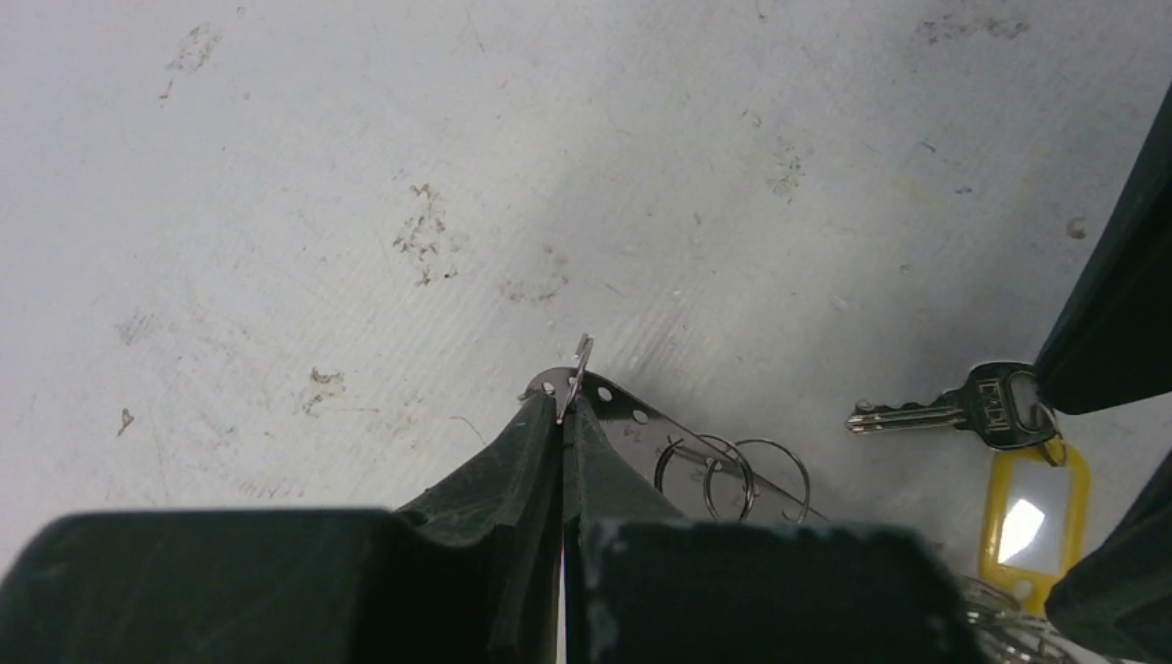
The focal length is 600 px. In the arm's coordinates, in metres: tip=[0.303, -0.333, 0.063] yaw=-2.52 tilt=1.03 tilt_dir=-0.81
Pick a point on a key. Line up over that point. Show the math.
Key: pixel (979, 408)
Spot straight below the gripper: (602, 410)
Offset right in the image ≈ 0.111 m
Offset up in the image ≈ 0.000 m
Image right, in the arm's axes = (cos(yaw), sin(yaw)) = (cos(-2.52), sin(-2.52)) = (-0.813, -0.582)
Image up, in the arm's axes = (-sin(yaw), cos(yaw)) = (0.582, -0.813)
Move = offset right × image right + offset up × image up = 0.111 × (-0.813, -0.582) + 0.000 × (0.582, -0.813) = (-0.090, -0.065) m
Target = tip + move = (0.303, -0.333) + (-0.090, -0.065) = (0.213, -0.398) m
Distance to move = √((-0.090)² + (-0.065)²) = 0.111 m
Lined up before the move (within 0.02 m)? 0.111 ≥ 0.02, so no
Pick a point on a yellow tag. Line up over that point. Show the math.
Yellow tag: pixel (1040, 491)
Spot straight below the gripper: (602, 410)
Offset right in the image ≈ 0.126 m
Offset up in the image ≈ -0.022 m
Image right, in the arm's axes = (cos(yaw), sin(yaw)) = (cos(-2.52), sin(-2.52)) = (-0.813, -0.582)
Image up, in the arm's axes = (-sin(yaw), cos(yaw)) = (0.582, -0.813)
Move = offset right × image right + offset up × image up = 0.126 × (-0.813, -0.582) + (-0.022) × (0.582, -0.813) = (-0.115, -0.055) m
Target = tip + move = (0.303, -0.333) + (-0.115, -0.055) = (0.188, -0.388) m
Distance to move = √((-0.115)² + (-0.055)²) = 0.127 m
Lined up before the move (within 0.02 m)? 0.127 ≥ 0.02, so no
